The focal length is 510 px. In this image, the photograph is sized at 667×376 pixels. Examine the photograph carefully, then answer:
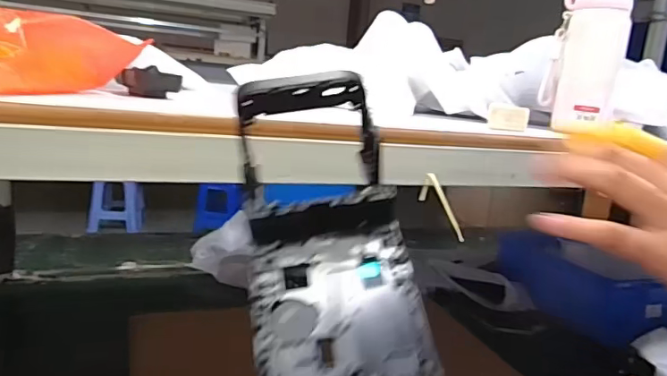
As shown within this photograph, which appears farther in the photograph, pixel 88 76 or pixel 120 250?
pixel 120 250

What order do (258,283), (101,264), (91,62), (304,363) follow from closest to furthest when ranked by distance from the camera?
(304,363)
(258,283)
(91,62)
(101,264)

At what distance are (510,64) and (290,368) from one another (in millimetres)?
743

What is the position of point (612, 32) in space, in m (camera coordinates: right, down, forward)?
(0.367, -0.204, 0.674)

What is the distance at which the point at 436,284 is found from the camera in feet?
4.451

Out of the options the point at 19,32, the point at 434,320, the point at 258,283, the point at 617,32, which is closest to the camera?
the point at 258,283

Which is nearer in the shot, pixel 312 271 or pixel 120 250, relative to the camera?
pixel 312 271

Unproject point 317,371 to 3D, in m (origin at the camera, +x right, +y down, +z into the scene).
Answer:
(-0.007, 0.077, 0.217)

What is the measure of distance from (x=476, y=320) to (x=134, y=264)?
88.4cm

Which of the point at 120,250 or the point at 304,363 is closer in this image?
the point at 304,363

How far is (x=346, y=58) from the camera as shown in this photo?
2.825ft

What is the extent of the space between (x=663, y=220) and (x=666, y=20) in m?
2.135

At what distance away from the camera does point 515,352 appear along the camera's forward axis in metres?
1.226

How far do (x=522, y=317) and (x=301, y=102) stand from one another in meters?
1.109

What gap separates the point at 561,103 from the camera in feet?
2.315

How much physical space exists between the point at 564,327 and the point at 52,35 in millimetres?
1130

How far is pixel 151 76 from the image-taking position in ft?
1.805

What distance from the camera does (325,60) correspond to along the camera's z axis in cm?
86.7

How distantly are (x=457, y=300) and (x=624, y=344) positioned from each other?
39.9 cm

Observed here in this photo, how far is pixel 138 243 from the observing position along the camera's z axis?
1.465 meters

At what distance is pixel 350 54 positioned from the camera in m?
0.863

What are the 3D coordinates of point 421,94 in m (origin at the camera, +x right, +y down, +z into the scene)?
(0.135, -0.143, 0.789)

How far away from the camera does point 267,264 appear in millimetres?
255
